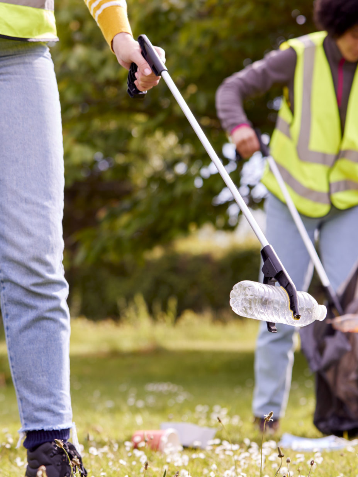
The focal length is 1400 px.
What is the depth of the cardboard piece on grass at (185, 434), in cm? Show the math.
Opposite edges: (160, 425), (213, 437)
True span ≈ 23.0 cm
Span in pixels = √((213 - 160)² + (437 - 425)²) = 54 px
Distance = focal length × true span / span in pixels = 1400 × 23.0 / 54 = 596.3 cm
